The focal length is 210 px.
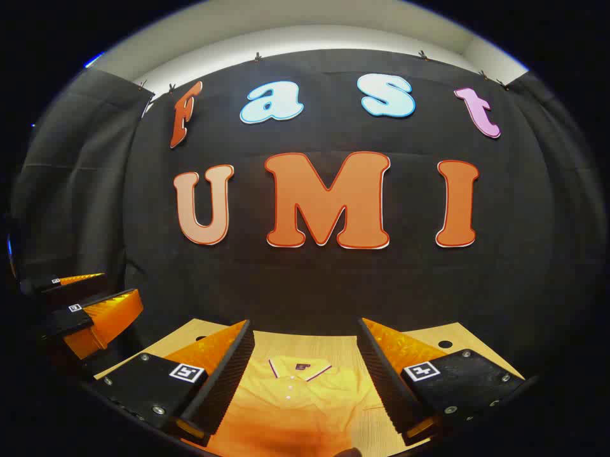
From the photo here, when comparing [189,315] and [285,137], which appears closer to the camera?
[285,137]

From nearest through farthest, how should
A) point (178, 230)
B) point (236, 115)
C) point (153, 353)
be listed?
point (153, 353) < point (236, 115) < point (178, 230)

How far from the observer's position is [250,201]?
59.3 centimetres

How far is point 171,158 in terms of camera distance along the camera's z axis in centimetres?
63.3

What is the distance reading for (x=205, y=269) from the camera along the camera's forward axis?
661 millimetres

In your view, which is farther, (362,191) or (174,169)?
(174,169)

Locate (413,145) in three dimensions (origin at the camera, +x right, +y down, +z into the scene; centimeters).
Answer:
(32.3, -28.4, 50.0)

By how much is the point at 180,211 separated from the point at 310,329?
672 millimetres

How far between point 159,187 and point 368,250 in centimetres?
79.1

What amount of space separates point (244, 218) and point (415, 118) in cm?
65.6

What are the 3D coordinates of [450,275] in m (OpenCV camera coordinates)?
(0.480, 0.170, 0.533)

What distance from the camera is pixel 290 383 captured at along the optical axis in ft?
1.171

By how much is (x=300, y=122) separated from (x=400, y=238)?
0.494 meters

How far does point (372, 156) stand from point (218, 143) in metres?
0.495

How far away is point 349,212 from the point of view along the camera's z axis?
0.550 meters

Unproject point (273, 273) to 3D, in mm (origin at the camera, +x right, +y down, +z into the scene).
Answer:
(-98, 161, 617)

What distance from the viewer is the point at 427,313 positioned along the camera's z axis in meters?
0.567

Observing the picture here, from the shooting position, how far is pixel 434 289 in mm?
548

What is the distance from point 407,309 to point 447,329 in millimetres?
211

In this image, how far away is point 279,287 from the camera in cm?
62.3

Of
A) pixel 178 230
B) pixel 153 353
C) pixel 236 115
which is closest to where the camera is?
pixel 153 353

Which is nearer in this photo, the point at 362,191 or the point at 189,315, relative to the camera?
the point at 362,191

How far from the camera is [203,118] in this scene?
0.590m
